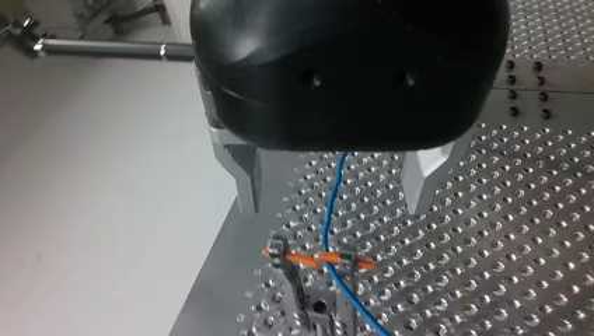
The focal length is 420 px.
What depth would a depth sensor at the camera report for the surface at (493, 291)? A rough figure will do. Spell it out.
=> thirty-one centimetres
How far from the camera would you say the surface at (38, 240) is? A rough figure will do. Spell it out.
=> one hundred thirty-four centimetres
If I'm looking through this camera, how far away is the surface at (301, 237)? A rough figure will do. Spell it out.
=> thirty-seven centimetres
